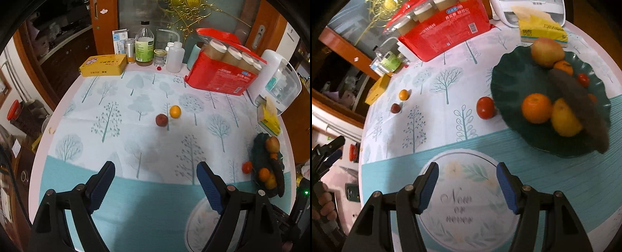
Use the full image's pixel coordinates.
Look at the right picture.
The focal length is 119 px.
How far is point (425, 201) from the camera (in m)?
0.07
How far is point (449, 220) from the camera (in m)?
0.17
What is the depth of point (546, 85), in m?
0.17
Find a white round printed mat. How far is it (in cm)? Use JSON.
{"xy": [467, 194], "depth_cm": 17.4}
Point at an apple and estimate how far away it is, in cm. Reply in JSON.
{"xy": [547, 51], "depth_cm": 13.0}
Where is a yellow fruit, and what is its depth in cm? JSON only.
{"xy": [564, 120], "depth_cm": 10.9}
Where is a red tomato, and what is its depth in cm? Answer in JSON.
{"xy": [485, 107], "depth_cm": 17.8}
